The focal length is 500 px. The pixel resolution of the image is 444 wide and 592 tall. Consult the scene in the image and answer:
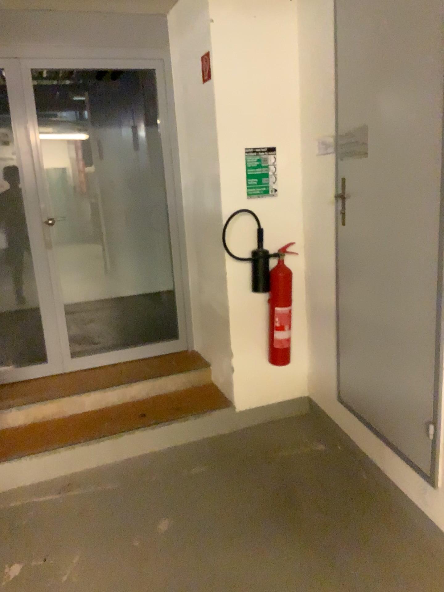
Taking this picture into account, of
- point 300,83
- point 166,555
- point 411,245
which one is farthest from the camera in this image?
point 300,83

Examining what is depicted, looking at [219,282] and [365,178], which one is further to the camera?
[219,282]

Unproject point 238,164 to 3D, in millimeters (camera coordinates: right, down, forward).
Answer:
(97, -709, 2809)

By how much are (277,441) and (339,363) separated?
626 mm

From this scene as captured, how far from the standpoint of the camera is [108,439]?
2.84 m

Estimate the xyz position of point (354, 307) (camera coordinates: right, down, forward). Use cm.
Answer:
(66, 9, 246)

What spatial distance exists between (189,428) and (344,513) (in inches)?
41.4

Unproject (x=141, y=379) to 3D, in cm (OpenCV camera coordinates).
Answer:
(-54, 61, 335)

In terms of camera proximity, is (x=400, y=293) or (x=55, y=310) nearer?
(x=400, y=293)

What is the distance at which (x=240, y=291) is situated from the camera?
2.94m

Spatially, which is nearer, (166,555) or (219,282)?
(166,555)

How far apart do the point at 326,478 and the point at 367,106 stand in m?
1.81

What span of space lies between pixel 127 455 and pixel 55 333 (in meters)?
1.04

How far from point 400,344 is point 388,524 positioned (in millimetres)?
820

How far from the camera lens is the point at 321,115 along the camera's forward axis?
2686mm

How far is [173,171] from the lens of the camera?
340 cm

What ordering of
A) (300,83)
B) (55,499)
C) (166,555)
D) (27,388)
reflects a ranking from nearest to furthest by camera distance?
(166,555), (55,499), (300,83), (27,388)

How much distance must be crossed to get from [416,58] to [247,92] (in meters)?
1.18

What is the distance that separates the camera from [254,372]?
3098 mm

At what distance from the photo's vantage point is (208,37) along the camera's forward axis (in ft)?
8.79

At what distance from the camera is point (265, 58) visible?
2.75 m

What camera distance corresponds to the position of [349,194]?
239cm

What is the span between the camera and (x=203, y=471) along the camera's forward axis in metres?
2.67
